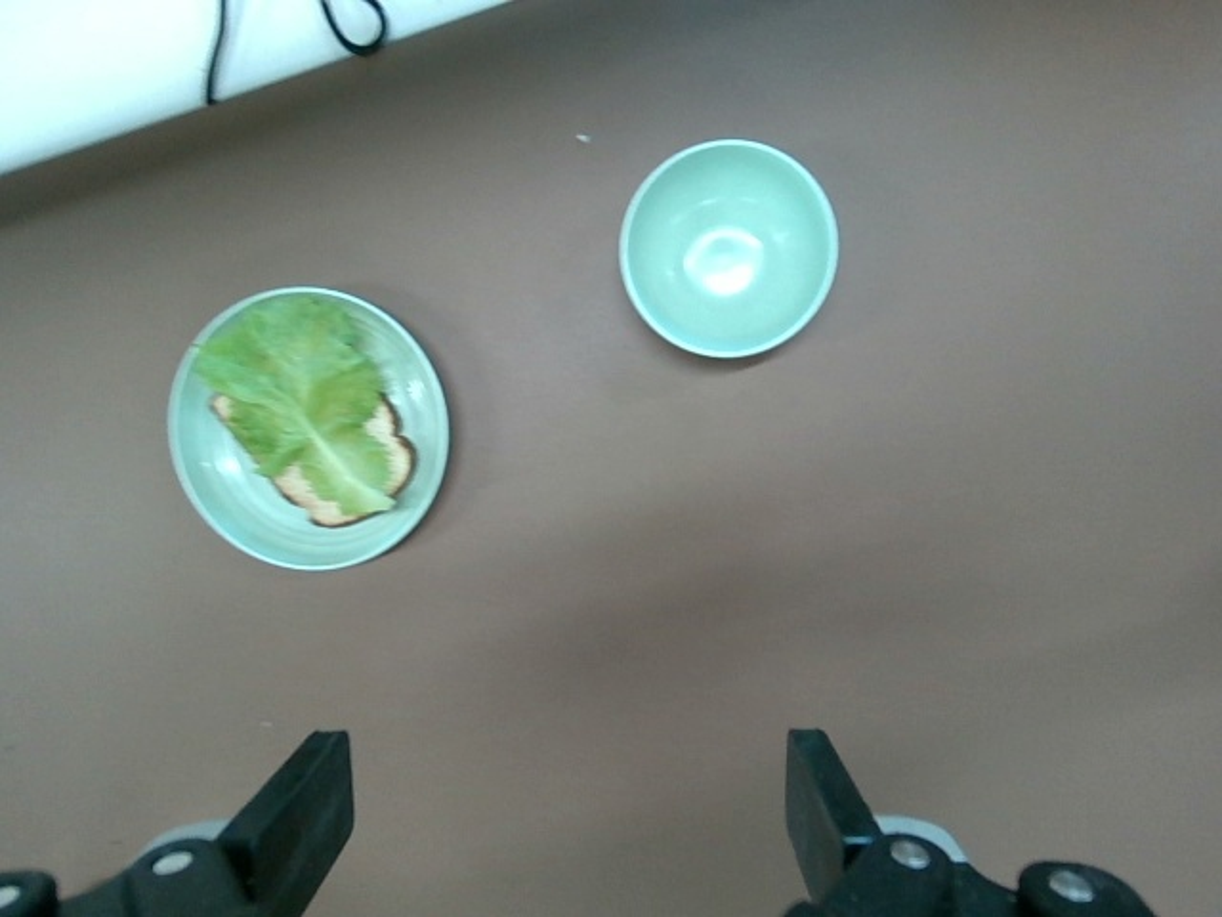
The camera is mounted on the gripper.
Input: If you covered the right half of this photo with your hand, would most of the green plate at (235, 497) still be visible? Return JSON.
Output: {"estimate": "yes"}
Input: Which border of the frame, right or left, lies nearest the green plate at (235, 497)? Return JSON.
Output: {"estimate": "left"}
